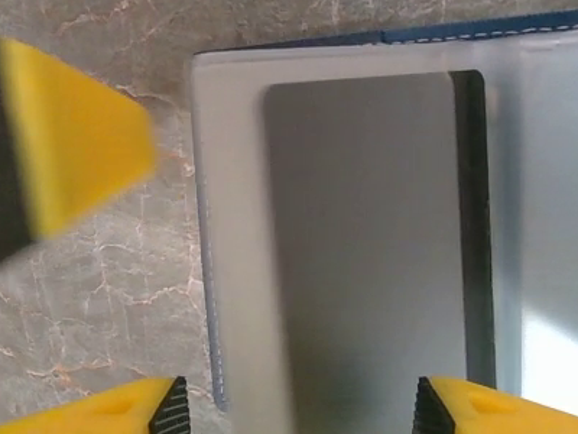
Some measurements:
The grey inner panel @ (363, 281) — depth (m)? -> 0.139 m
Need to know the nearer one: the spot at (164, 411) or the spot at (268, 0). -> the spot at (164, 411)
If I'm looking through this camera, how far away is the spot at (382, 305) (m)? -> 0.138 m
How far is the spot at (440, 426) from where the picture was taken (m)? -> 0.081 m
What's the camera depth reading for the spot at (33, 352) (m)? -> 0.243 m
Tell me whether the spot at (84, 333) is closer to the camera than the spot at (299, 177). -> no
